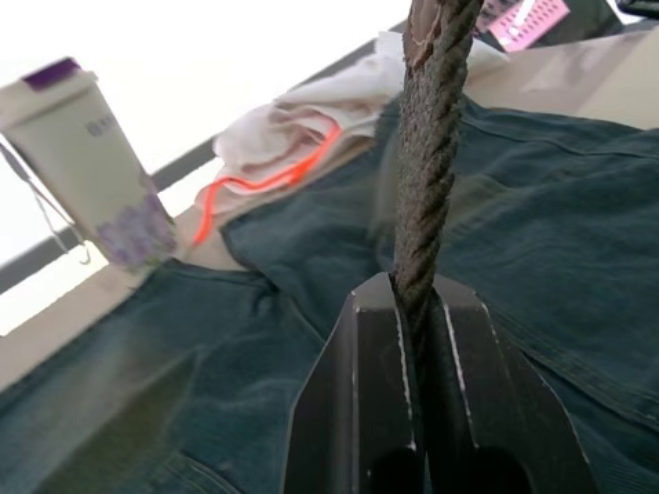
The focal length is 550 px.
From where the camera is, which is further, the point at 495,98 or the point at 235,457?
the point at 495,98

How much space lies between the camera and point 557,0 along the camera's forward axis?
990mm

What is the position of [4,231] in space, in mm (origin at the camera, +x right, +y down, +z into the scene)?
(-398, -19, 688)

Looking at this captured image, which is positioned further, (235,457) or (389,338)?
(235,457)

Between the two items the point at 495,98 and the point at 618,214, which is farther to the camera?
the point at 495,98

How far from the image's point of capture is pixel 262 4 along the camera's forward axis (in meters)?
0.88

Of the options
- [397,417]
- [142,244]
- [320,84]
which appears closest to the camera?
[397,417]

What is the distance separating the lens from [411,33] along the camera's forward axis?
0.290 ft

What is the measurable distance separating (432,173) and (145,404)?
27.6 cm

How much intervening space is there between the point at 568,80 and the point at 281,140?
0.976 feet

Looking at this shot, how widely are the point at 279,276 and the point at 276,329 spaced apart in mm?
42

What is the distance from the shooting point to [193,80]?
0.82 m

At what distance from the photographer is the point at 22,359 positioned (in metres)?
0.45

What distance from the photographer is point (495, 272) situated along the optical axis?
27.7cm

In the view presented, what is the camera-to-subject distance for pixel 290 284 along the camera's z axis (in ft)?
1.09

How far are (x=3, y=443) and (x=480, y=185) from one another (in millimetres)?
345

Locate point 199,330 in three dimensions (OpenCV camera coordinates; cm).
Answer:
(-8.3, 5.4, 35.1)

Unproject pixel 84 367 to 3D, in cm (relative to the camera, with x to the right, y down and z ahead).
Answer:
(-16.7, 8.3, 38.0)

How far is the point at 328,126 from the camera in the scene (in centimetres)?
57.6

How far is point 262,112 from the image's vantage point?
0.64m

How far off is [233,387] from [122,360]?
4.77 inches

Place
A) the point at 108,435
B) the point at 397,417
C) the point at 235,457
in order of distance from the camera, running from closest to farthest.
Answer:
1. the point at 397,417
2. the point at 235,457
3. the point at 108,435

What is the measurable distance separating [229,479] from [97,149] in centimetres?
31.1
